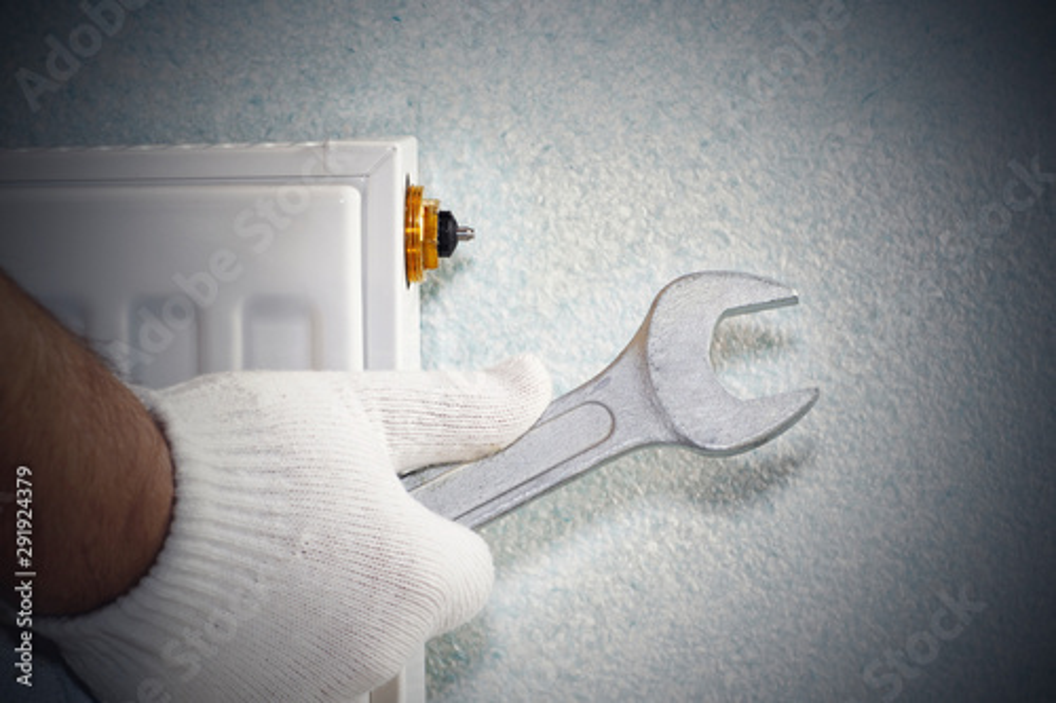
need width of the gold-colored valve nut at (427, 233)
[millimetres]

about 31 millimetres

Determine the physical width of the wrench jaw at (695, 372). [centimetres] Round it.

about 6 centimetres

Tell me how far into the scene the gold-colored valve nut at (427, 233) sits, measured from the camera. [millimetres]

about 294 millimetres

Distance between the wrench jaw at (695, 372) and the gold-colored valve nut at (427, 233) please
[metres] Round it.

about 0.10 metres

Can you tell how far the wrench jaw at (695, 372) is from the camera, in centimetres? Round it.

about 27 centimetres

